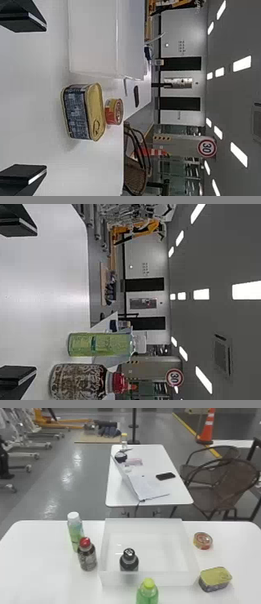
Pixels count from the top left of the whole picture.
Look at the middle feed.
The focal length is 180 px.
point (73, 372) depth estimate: 0.32 m
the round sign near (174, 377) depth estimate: 4.71 m
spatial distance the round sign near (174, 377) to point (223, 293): 2.47 m
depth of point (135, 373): 8.19 m
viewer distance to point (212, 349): 4.61 m
